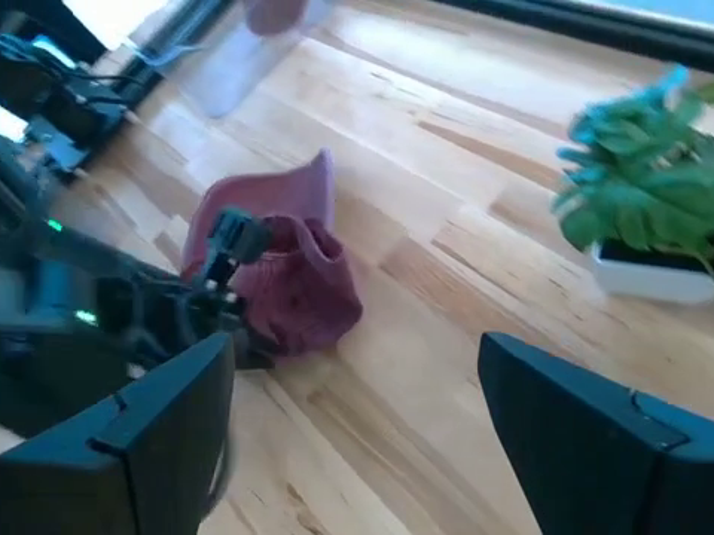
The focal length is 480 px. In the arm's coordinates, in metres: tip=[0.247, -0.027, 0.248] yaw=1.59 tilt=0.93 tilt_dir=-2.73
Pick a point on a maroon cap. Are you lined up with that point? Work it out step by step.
Maroon cap: pixel (296, 287)
Going straight down, the gripper lands at: (522, 459)
Gap right in the image ≈ -0.138 m
Gap up in the image ≈ 0.128 m
Image right, in the arm's axes = (cos(yaw), sin(yaw)) = (cos(1.59), sin(1.59)) = (-0.019, 1.000)
Image up, in the arm's axes = (-sin(yaw), cos(yaw)) = (-1.000, -0.019)
Move = gap right × image right + gap up × image up = -0.138 × (-0.019, 1.000) + 0.128 × (-1.000, -0.019) = (-0.125, -0.140) m
Goal = tip + move = (0.247, -0.027) + (-0.125, -0.140) = (0.122, -0.167) m
Length of the move = √((-0.125)² + (-0.140)²) = 0.188 m
Lined up (within 0.02 m)? 0.188 ≥ 0.02, so no
